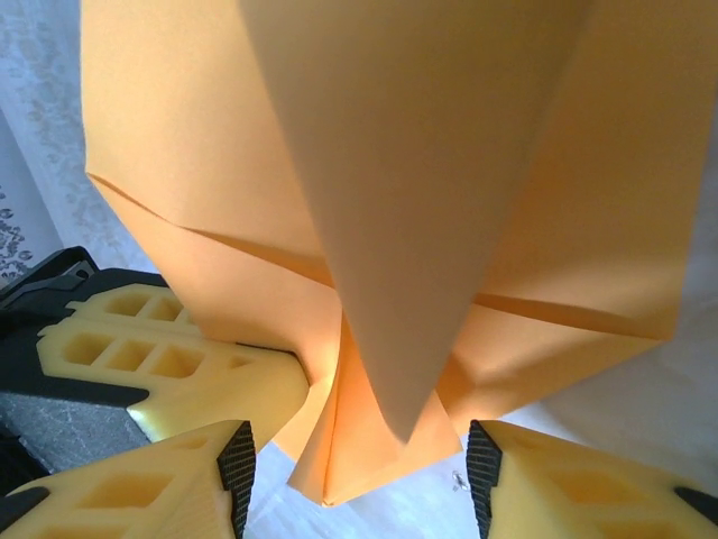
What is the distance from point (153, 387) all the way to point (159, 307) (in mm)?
37

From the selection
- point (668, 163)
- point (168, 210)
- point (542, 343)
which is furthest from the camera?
point (168, 210)

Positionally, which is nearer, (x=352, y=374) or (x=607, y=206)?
(x=607, y=206)

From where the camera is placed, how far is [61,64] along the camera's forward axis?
28.1 cm

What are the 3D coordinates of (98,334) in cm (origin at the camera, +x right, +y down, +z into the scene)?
(-6.8, 1.5, 11.4)

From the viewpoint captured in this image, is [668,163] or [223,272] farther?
[223,272]

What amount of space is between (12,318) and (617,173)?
0.488ft

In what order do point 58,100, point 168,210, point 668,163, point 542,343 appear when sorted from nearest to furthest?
point 668,163, point 542,343, point 168,210, point 58,100

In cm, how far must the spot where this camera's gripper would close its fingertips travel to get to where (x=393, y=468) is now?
3.6

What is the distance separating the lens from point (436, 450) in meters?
0.116

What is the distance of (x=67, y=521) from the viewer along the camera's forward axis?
57 millimetres

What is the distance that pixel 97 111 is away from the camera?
10.8 centimetres

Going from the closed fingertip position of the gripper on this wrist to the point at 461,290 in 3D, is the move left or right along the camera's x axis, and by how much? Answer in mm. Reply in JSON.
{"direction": "right", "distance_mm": 21}

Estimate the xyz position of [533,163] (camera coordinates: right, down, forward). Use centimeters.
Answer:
(3.0, -1.9, 7.6)

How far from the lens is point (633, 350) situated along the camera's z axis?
7.6 centimetres

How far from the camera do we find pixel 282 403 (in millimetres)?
115

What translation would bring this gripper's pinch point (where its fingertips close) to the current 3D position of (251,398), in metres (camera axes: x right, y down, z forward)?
(-0.027, -0.005, 0.015)

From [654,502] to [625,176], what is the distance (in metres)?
0.047

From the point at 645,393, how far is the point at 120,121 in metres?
0.127

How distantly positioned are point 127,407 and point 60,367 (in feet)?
0.078

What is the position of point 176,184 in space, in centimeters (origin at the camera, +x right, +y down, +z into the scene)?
(-4.4, -2.2, 10.7)

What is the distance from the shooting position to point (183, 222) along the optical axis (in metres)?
0.111

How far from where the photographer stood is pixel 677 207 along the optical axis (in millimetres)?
64

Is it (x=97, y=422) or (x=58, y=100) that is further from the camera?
(x=58, y=100)

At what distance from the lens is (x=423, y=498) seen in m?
0.145

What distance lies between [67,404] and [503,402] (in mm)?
95

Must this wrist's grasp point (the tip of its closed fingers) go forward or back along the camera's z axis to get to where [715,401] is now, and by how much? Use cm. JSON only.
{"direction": "back", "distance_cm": 2.4}
